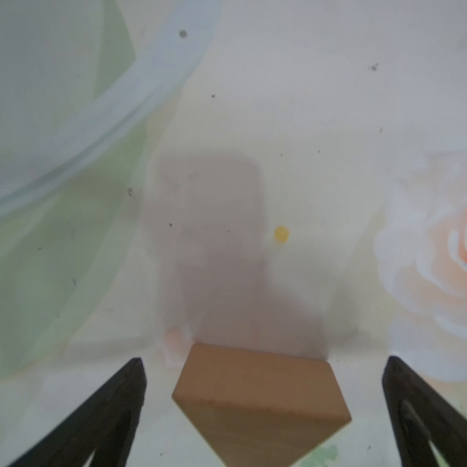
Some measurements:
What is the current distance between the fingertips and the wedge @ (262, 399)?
About 0.9 centimeters
